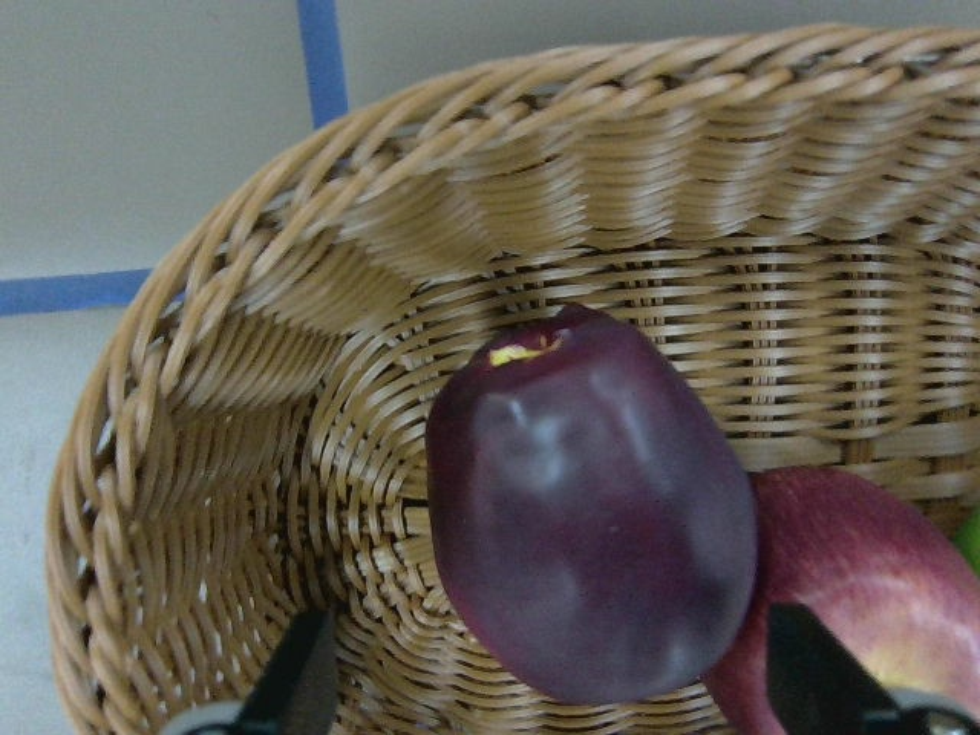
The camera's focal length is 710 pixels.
Question: Distance from the jaw tips to the apple at (852, 552) along the approach axis (inches)? Digits only.
Answer: 0.6

Question: to point at the apple at (852, 552) how must the gripper move in left right and up down
Report lengths in inches.
Answer: right 3.0, up 0.4

